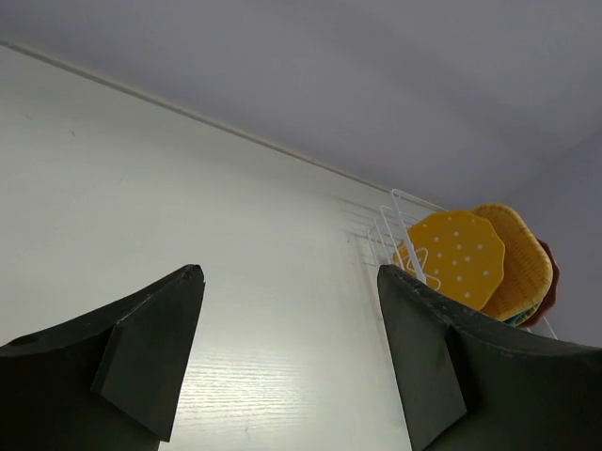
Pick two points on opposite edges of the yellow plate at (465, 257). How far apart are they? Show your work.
Physical span ≈ 12.4 cm
Edges: (425, 273), (504, 243)
Apparent span = √((504 − 425)² + (273 − 243)²) = 85 px
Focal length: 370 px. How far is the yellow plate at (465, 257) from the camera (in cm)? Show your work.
Distance from the camera = focal length × physical span / apparent span = 370 × 12.4 / 85 = 54.0 cm
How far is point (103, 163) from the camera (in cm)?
49.0
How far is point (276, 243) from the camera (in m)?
0.569
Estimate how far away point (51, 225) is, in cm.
39.9
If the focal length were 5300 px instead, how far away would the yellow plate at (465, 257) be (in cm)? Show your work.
Distance from the camera = focal length × physical span / apparent span = 5300 × 12.4 / 85 = 773.2 cm
